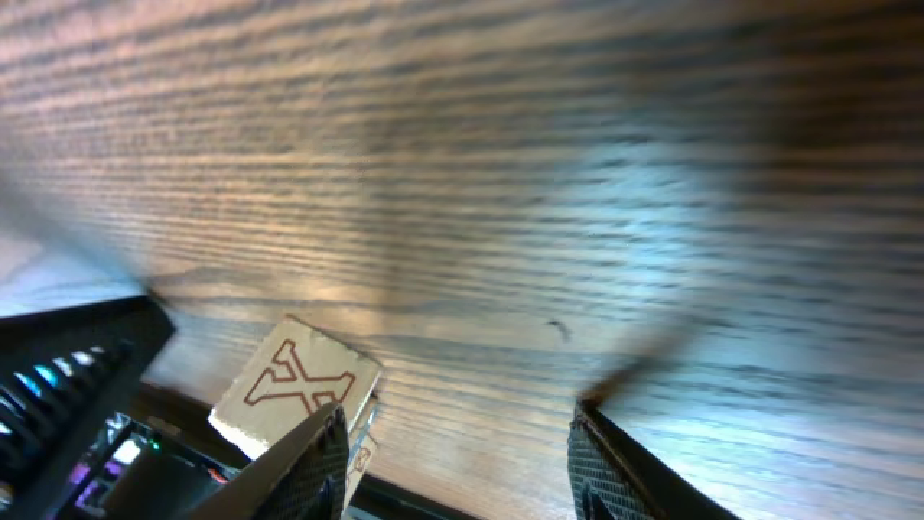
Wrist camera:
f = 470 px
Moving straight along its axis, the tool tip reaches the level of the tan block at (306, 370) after 0.02 m.
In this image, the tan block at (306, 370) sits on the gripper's left.
